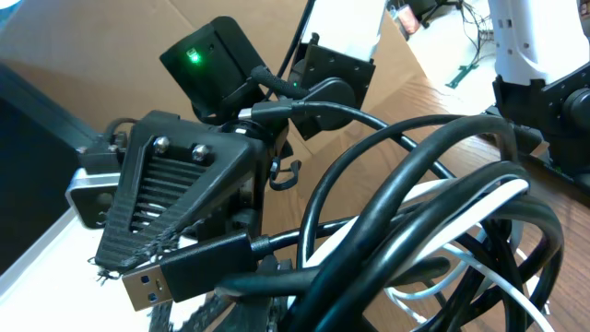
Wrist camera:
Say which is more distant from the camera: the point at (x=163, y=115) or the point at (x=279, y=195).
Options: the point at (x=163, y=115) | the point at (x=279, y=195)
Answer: the point at (x=279, y=195)
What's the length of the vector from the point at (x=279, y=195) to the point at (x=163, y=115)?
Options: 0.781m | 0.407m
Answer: 0.781m
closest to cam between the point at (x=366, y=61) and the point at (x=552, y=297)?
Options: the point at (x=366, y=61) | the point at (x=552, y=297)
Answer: the point at (x=366, y=61)
